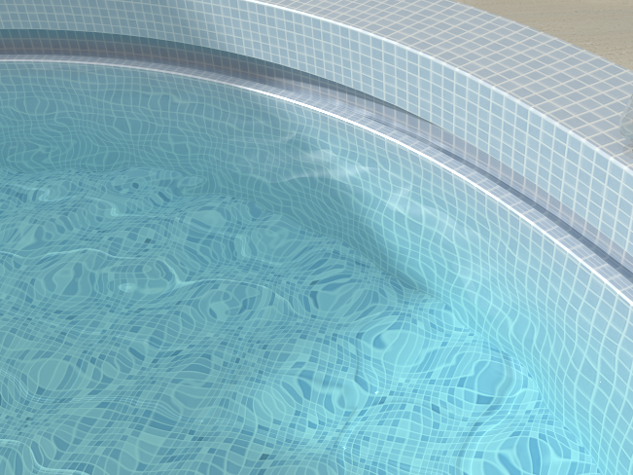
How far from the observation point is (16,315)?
2169 millimetres

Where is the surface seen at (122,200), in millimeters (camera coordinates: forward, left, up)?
(2555, 565, 108)

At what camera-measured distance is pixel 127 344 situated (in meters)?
2.05

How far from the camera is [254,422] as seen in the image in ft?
5.99

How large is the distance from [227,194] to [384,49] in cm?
63

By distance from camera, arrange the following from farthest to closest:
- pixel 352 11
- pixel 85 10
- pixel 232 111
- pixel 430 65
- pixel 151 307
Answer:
pixel 85 10, pixel 232 111, pixel 352 11, pixel 430 65, pixel 151 307

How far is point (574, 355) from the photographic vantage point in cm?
191

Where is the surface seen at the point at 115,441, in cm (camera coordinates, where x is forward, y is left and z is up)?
(182, 42, -43)

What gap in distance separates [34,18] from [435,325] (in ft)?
6.78

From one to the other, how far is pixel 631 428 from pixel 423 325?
53 cm

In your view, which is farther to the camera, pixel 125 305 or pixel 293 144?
pixel 293 144

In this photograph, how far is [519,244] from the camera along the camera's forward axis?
2.24m

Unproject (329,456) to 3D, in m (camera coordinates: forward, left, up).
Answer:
(1.74, -0.03, -0.44)

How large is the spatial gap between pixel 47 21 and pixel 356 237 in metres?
1.64

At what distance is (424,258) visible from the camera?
223 cm

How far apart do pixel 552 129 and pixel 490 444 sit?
0.81m

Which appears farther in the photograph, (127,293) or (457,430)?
(127,293)

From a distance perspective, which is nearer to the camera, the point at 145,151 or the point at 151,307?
the point at 151,307

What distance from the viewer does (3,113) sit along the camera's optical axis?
9.99 feet

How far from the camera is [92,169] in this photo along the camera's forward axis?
270cm

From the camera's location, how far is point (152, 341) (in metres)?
2.05

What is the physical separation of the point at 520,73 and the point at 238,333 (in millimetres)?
1017

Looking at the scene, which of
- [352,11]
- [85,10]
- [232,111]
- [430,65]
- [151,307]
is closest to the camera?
[151,307]
